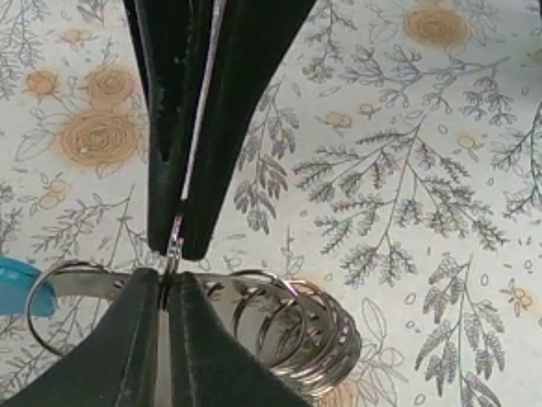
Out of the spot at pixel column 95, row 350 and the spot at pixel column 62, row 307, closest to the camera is the spot at pixel column 95, row 350.
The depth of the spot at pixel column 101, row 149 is 0.370 m.
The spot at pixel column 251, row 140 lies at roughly 0.383 m from the camera.
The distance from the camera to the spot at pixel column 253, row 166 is 0.372 m.
